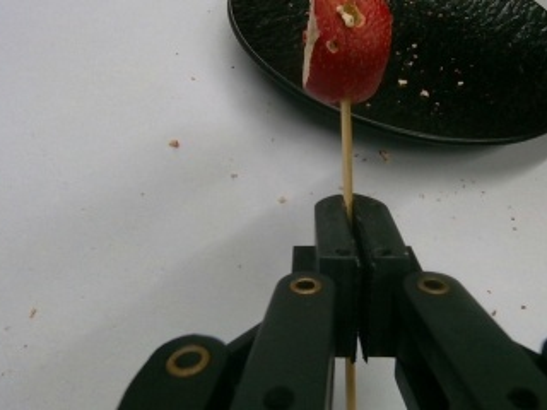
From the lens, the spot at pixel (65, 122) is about 18 cm away.
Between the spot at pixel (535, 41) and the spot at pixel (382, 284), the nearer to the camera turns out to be the spot at pixel (382, 284).
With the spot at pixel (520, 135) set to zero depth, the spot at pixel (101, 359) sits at -4 cm.
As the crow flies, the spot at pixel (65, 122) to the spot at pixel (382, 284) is 16 cm.
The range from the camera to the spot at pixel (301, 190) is 16 cm.
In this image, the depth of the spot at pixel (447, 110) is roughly 18 cm.
